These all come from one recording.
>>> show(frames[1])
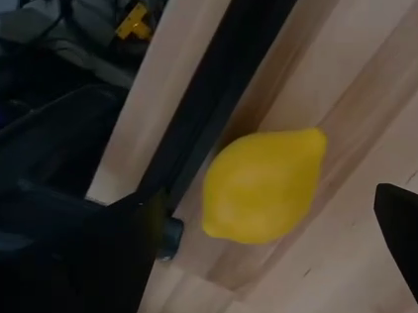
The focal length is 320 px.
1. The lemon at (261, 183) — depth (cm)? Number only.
11.8
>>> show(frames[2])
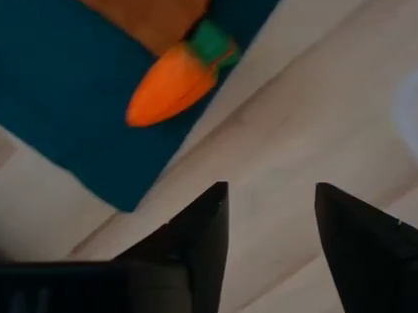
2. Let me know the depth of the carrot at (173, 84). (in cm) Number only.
21.7
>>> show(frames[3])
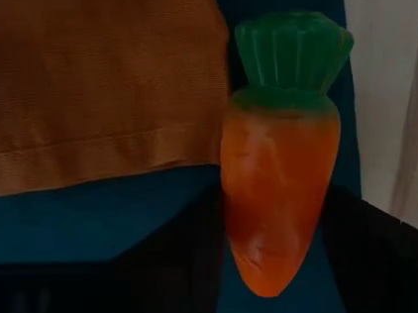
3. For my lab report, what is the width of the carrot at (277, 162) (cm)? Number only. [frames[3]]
3.3
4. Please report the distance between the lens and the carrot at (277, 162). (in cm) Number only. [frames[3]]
8.5
